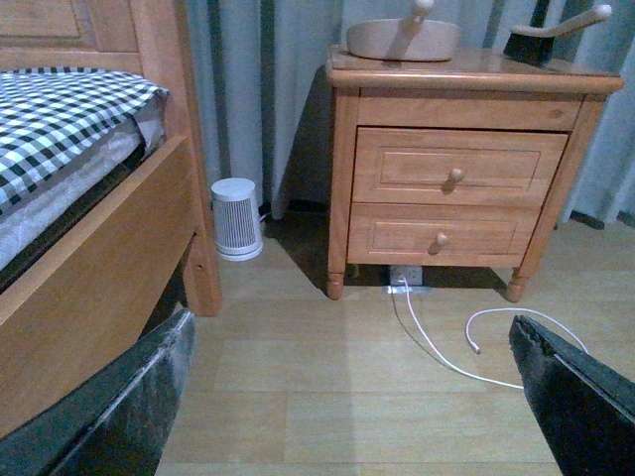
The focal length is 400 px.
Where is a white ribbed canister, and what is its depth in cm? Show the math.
Pixel: (236, 218)
Edge pixels: (230, 179), (241, 259)
Span in pixels = √((241 - 230)² + (259 - 179)²) = 81 px
Real span ≈ 21.7 cm
Distance from the camera = focal length × real span / span in pixels = 400 × 21.7 / 81 = 107.2 cm
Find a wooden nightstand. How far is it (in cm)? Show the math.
Pixel: (459, 153)
Edge pixels: (333, 173), (574, 175)
Span in pixels = √((574 - 333)² + (175 - 173)²) = 241 px
Real span ≈ 45.3 cm
Distance from the camera = focal length × real span / span in pixels = 400 × 45.3 / 241 = 75.2 cm
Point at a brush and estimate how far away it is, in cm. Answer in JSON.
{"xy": [530, 45], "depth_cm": 77.1}
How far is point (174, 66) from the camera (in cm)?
59.3
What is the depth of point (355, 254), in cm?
87.0
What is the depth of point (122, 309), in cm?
43.8
